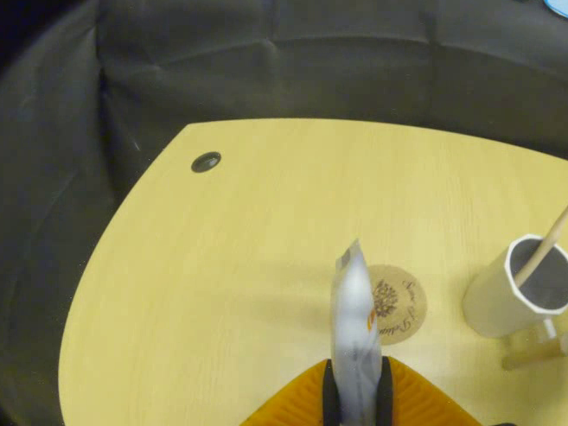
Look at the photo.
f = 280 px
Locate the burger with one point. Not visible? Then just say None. None
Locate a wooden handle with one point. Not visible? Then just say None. [541, 350]
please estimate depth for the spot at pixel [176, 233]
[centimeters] The camera is 37.7 centimetres from the spot at pixel [176, 233].
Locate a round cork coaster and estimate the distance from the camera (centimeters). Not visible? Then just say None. [406, 308], 24.3 centimetres
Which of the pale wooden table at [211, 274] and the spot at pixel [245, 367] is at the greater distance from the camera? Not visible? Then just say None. The pale wooden table at [211, 274] is farther.
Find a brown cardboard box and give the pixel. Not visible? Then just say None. None
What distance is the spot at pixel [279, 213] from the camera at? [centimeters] Somewhere near 36.7 centimetres.
